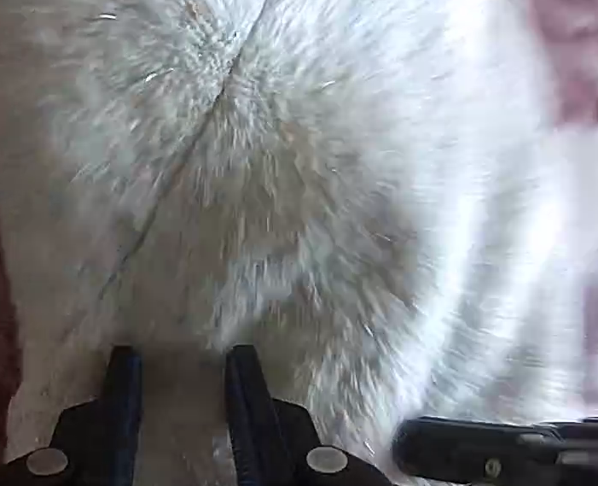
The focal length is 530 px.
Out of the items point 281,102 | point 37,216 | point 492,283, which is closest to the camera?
point 37,216

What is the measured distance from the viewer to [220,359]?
137mm

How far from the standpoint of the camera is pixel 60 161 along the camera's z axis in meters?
0.14

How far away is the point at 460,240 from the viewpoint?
212 mm

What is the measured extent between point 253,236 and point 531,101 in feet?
0.79

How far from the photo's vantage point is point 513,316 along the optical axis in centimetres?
23.6

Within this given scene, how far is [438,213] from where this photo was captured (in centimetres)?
20.4

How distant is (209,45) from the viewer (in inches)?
6.54

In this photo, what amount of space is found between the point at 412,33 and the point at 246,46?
99 mm

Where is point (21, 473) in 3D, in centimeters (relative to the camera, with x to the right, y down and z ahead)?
(-4.2, 3.7, 6.8)

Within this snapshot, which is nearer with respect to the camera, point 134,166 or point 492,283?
point 134,166

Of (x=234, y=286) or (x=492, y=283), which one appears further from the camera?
(x=492, y=283)

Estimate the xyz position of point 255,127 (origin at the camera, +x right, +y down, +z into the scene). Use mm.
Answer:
(-13, -37, 165)

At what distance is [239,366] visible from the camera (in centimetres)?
12.0

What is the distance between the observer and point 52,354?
0.407 feet

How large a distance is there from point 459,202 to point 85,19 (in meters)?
0.16

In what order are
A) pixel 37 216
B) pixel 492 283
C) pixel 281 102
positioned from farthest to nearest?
pixel 492 283, pixel 281 102, pixel 37 216

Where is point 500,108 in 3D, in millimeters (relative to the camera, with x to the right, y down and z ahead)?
(115, -71, 271)

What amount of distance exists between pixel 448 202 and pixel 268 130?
87mm

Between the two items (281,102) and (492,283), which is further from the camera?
(492,283)

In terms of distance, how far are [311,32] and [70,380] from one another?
5.94 inches

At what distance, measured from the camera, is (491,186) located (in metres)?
0.24

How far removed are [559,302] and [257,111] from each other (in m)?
0.21
